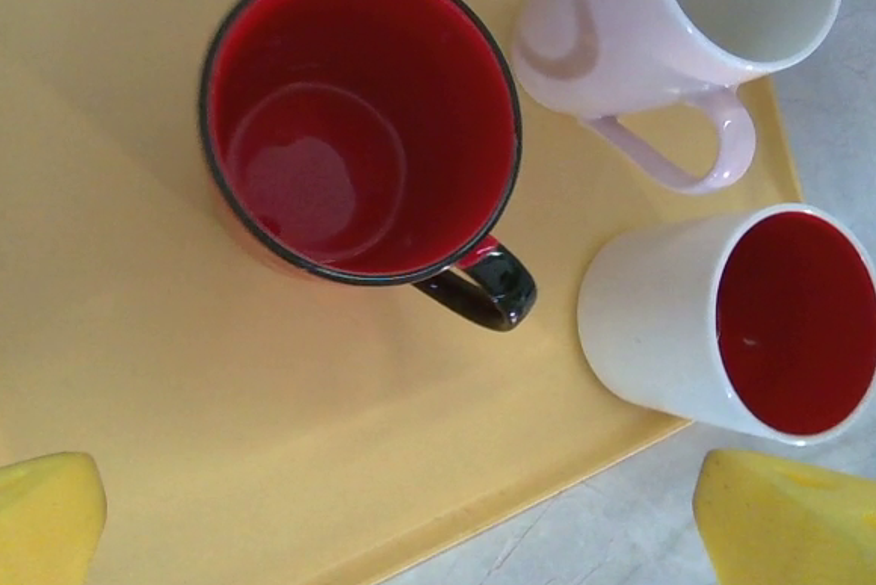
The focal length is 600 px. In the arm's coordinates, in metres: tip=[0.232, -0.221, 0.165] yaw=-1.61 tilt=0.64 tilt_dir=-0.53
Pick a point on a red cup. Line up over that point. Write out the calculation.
Red cup: at (360, 105)
Where the gripper would land: (270, 387)
Offset right in the image ≈ 0.030 m
Offset up in the image ≈ 0.108 m
Image right, in the arm's axes = (cos(yaw), sin(yaw)) = (cos(-1.61), sin(-1.61)) = (-0.039, -0.999)
Image up, in the arm's axes = (-sin(yaw), cos(yaw)) = (0.999, -0.039)
Move = offset right × image right + offset up × image up = 0.030 × (-0.039, -0.999) + 0.108 × (0.999, -0.039) = (0.107, -0.034) m
Target = tip + move = (0.232, -0.221) + (0.107, -0.034) = (0.339, -0.255) m
Length of the move = √(0.107² + (-0.034)²) = 0.112 m
Lined up to begin with (within 0.02 m)? 0.112 ≥ 0.02, so no
